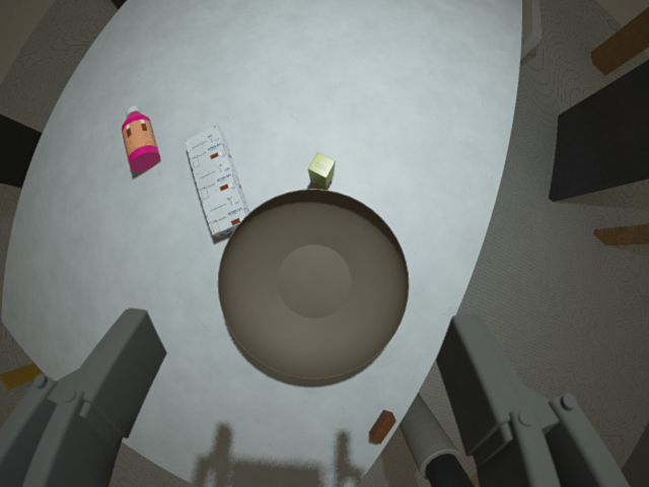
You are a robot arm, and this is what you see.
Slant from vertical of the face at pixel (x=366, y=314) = 61°
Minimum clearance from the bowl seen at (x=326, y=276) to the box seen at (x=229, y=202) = 1.4 centimetres
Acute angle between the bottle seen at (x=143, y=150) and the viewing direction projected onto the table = 28°
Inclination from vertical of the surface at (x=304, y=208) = 48°
